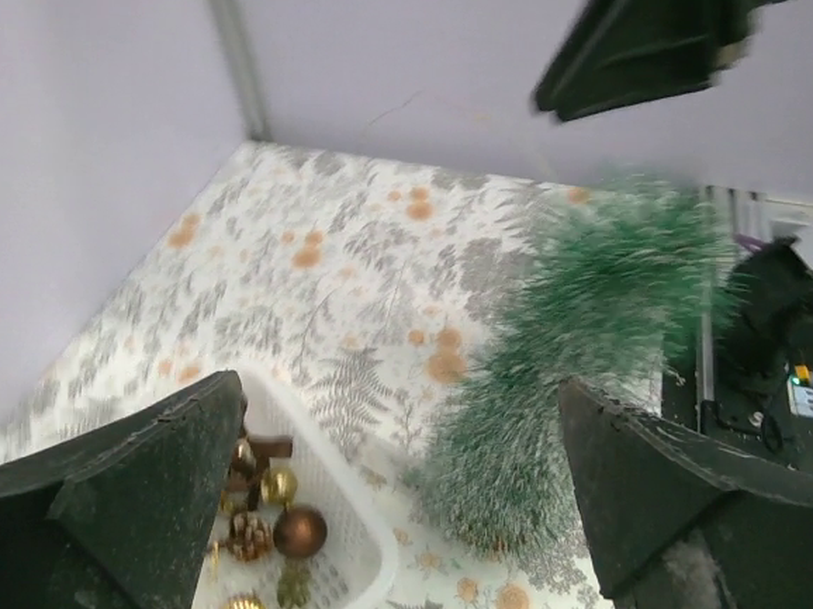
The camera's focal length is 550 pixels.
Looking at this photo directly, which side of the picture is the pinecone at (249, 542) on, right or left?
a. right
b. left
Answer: b.
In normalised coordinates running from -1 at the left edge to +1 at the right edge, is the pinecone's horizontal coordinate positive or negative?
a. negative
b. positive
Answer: a.
